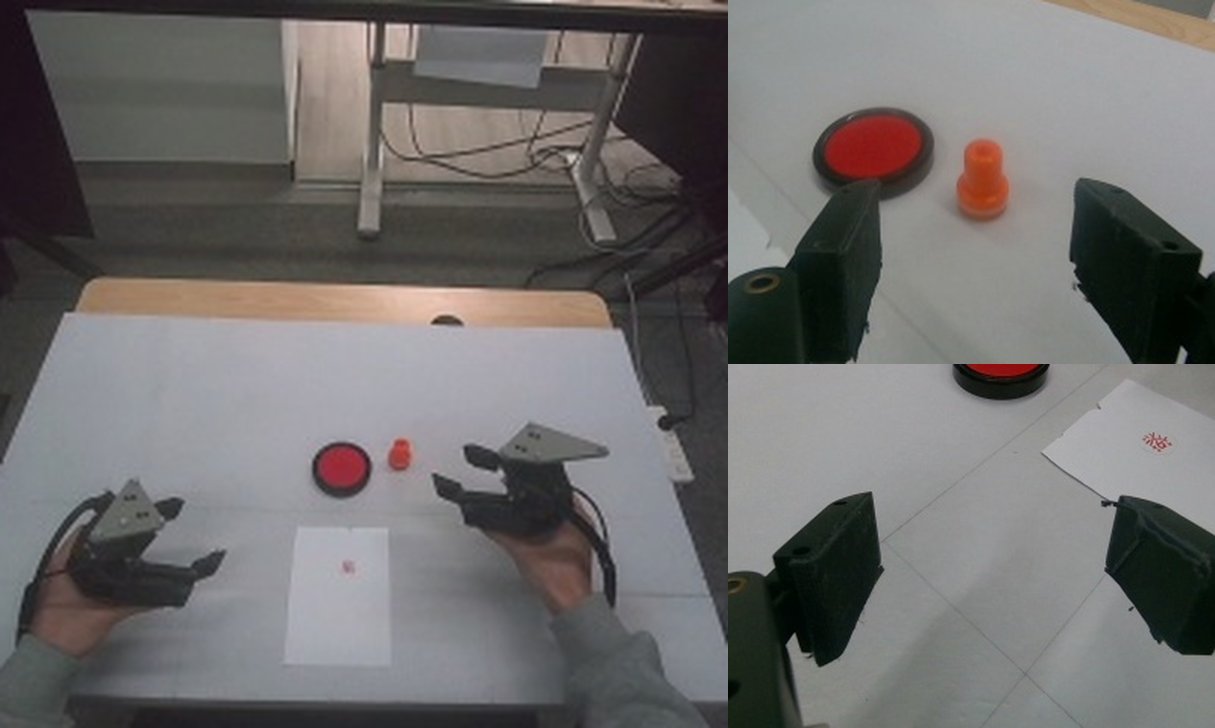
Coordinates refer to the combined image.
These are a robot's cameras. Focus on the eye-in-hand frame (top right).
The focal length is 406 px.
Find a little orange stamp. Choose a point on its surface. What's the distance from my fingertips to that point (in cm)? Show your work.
Where the fingertips would meet: at (973, 210), depth ~ 11.2 cm
Little orange stamp: at (981, 181), depth ~ 19.0 cm
Forward = object depth - fingertip depth = 19.0 - 11.2 = 7.8 cm
Right of the fingertips ~ 1.0 cm
Down from the fingertips ~ -0.9 cm
Total distance = sqrt(forward**2 + right**2 + down**2) = sqrt(7.8**2 + 1.0**2 + (-0.9)**2) = 7.9 cm
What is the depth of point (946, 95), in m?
0.28
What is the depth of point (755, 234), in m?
0.21
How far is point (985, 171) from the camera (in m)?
0.19
